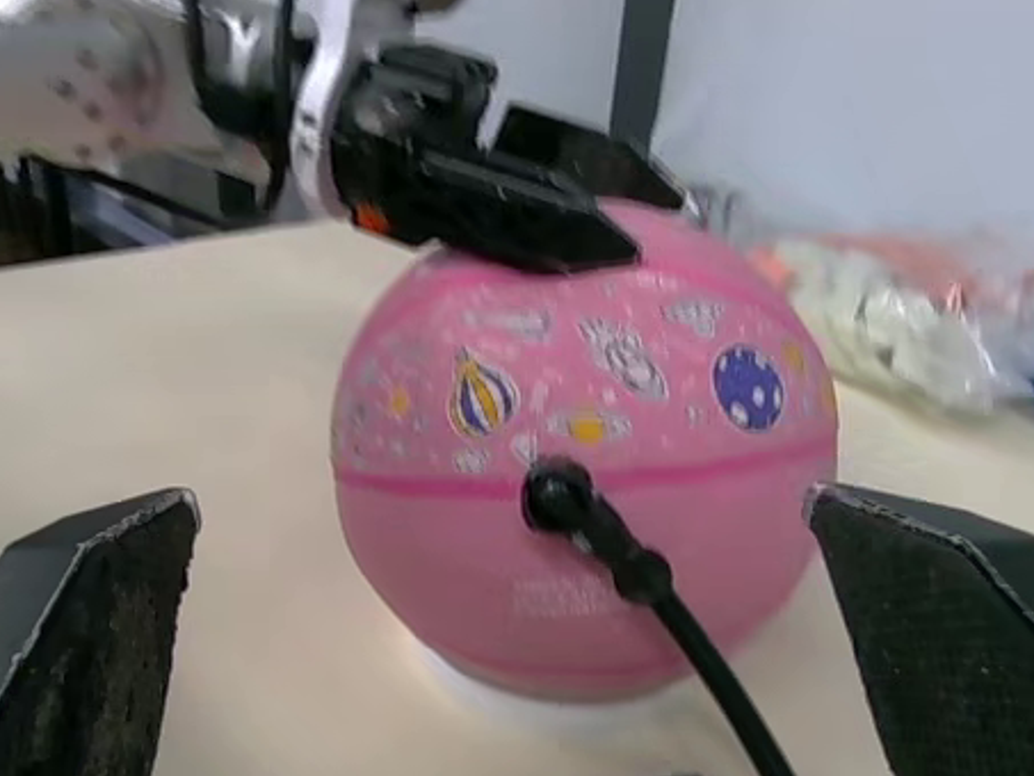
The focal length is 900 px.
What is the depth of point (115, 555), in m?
0.079
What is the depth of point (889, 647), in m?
0.086
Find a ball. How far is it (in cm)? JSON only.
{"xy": [667, 373], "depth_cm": 25.6}
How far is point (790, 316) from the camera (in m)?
0.282
